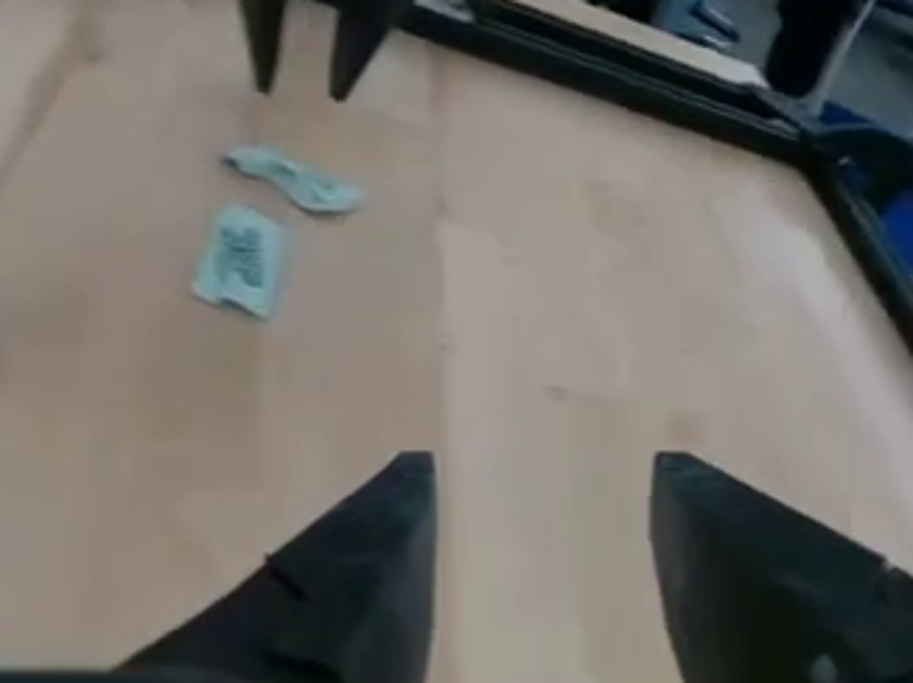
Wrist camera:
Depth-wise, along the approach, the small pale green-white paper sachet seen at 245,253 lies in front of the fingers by 270 mm.
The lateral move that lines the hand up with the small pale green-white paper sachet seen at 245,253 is 98 mm left.
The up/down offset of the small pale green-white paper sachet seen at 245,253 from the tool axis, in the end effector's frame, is 46 mm down.
